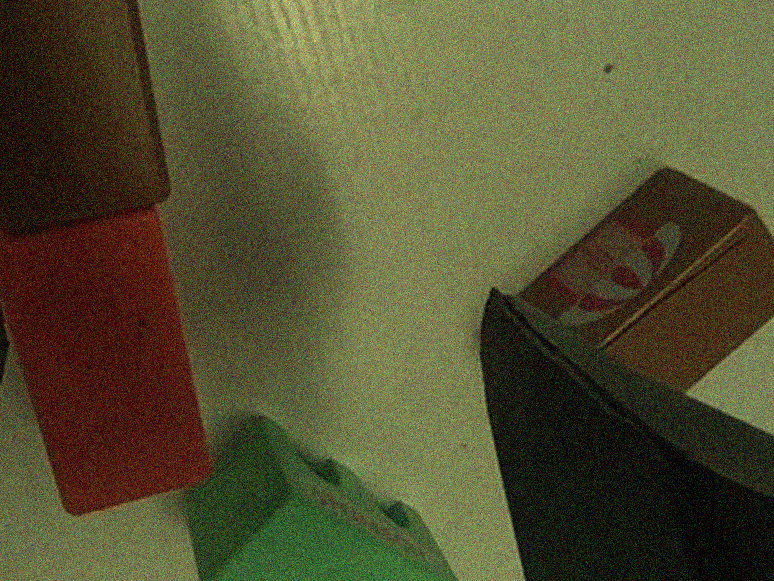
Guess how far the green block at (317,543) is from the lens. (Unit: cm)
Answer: ~19 centimeters.
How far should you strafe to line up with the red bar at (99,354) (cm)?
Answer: Left: 3 centimeters.
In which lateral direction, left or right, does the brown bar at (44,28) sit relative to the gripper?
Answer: Left.
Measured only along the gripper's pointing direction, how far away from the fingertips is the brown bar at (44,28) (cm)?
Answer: ~3 centimeters.
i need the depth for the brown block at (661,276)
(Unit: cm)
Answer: ~19 centimeters.
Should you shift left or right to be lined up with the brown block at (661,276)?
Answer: Right.
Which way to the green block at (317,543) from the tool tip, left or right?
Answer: Right.
